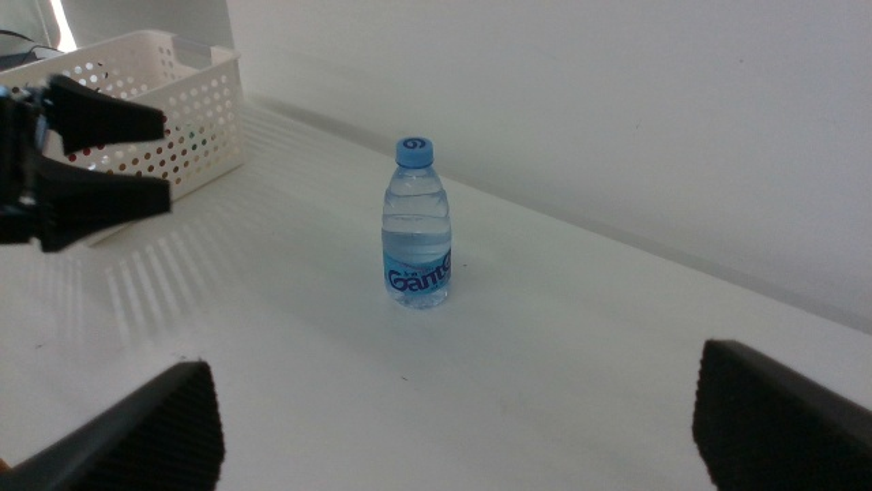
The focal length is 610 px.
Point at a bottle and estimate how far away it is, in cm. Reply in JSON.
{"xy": [416, 225], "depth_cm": 54.9}
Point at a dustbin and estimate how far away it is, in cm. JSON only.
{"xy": [164, 96], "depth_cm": 68.9}
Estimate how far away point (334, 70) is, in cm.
89.5
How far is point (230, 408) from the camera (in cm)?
50.1
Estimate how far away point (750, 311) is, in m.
0.616
